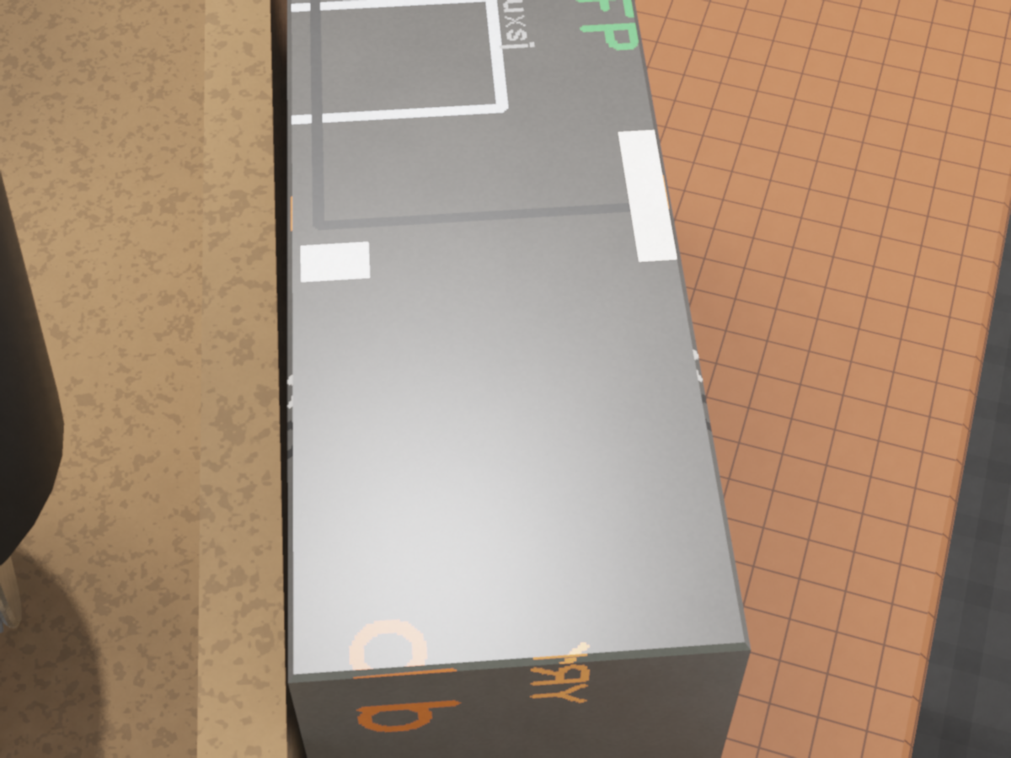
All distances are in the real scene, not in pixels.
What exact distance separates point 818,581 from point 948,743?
93.2 centimetres

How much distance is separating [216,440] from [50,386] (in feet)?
0.113

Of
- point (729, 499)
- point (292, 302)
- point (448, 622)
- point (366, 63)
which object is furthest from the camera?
point (729, 499)

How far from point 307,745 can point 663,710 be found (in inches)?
1.92

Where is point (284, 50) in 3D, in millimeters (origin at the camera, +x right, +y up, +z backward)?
(-45, 67, -332)

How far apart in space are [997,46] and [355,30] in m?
0.198

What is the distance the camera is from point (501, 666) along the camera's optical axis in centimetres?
20.8

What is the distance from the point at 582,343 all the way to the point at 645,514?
0.030 m

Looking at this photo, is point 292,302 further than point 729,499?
No

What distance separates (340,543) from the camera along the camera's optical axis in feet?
0.714

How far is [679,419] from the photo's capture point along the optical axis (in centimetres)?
22.9

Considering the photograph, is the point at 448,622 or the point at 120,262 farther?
the point at 120,262

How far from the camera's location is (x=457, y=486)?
22.3 centimetres

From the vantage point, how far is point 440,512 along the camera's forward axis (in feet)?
0.723

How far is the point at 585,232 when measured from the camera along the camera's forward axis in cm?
24.9

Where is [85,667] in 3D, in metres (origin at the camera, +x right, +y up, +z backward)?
(-0.078, -0.053, -0.303)

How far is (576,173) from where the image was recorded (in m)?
0.255

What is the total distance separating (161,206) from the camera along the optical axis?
0.368m

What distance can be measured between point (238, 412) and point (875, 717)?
0.135 metres

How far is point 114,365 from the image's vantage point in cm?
34.3

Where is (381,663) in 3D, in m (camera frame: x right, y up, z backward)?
(-0.016, -0.036, -0.208)

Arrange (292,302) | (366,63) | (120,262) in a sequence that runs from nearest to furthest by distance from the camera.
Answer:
(292,302), (366,63), (120,262)

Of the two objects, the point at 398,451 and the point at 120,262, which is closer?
the point at 398,451
